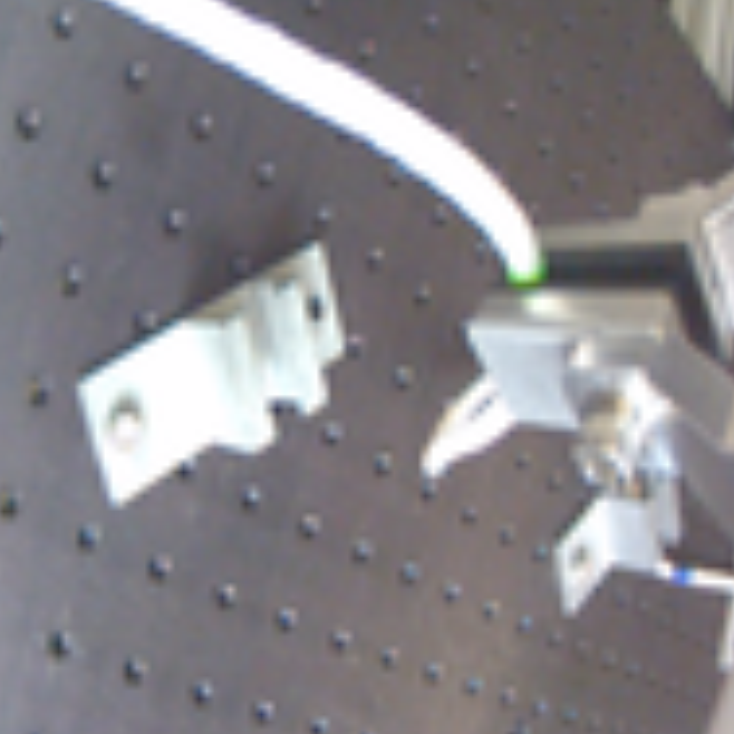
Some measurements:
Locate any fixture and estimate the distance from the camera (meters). [206, 378], 0.234 metres
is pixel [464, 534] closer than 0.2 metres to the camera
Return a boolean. false
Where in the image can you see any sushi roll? not in the image
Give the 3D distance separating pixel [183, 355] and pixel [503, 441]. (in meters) 0.145 metres
